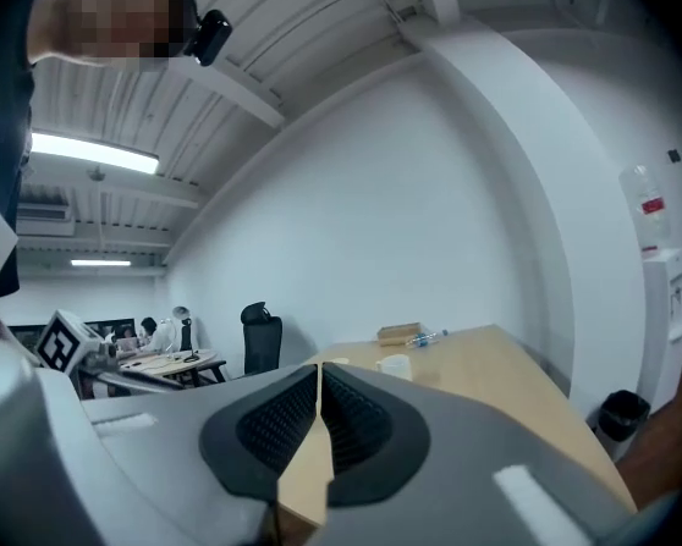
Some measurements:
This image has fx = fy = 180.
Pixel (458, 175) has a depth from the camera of 35.9 in.
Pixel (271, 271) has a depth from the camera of 61.6 in.
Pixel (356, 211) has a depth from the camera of 47.6 in.
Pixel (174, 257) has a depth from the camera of 110.7 in.
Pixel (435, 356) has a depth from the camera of 27.1 in.
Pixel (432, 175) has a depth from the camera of 38.6 in.
